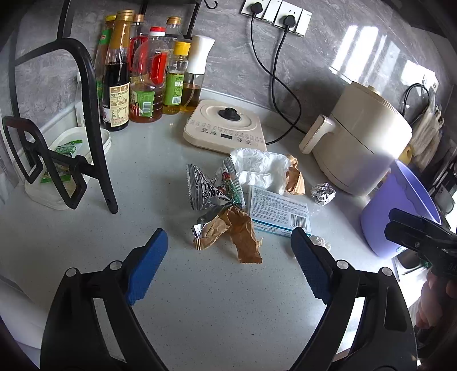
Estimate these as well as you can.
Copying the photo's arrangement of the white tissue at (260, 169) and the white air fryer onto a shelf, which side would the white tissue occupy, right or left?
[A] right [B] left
B
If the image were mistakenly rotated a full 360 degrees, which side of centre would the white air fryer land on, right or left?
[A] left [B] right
B
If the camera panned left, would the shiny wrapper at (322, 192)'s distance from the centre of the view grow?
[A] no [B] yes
B
